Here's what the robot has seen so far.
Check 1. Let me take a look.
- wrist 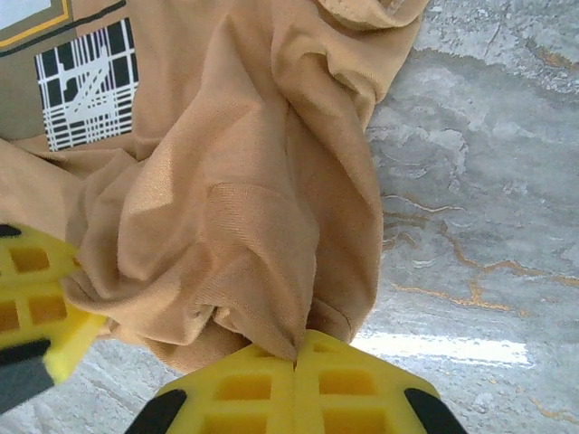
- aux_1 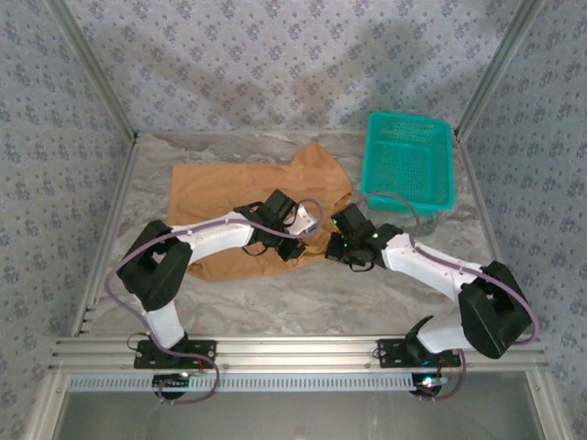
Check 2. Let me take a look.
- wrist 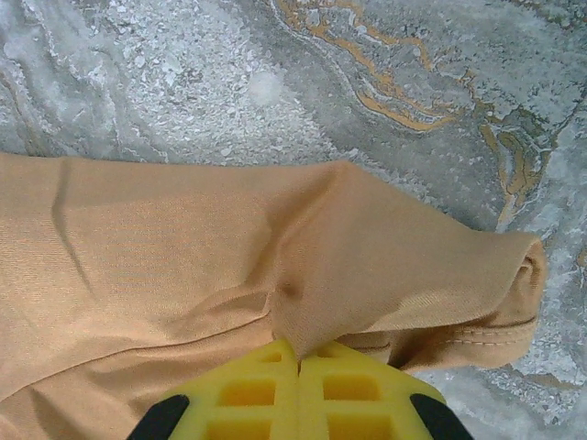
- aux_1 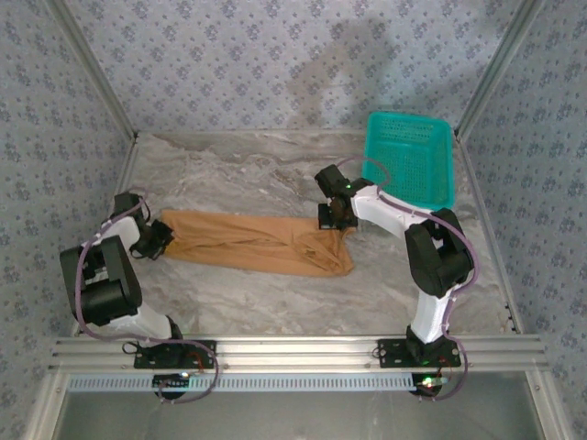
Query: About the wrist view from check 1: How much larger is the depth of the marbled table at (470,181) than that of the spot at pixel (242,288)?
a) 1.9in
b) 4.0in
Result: a
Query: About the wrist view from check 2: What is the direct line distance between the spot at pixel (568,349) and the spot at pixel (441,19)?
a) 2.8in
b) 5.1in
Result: b
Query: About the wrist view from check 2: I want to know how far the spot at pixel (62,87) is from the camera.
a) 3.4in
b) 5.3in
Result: b
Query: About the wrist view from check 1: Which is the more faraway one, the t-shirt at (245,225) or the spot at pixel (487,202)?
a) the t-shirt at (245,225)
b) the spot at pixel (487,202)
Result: b
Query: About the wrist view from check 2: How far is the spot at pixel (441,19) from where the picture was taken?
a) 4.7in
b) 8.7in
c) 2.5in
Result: a
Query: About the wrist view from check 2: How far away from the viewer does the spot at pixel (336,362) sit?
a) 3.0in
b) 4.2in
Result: a
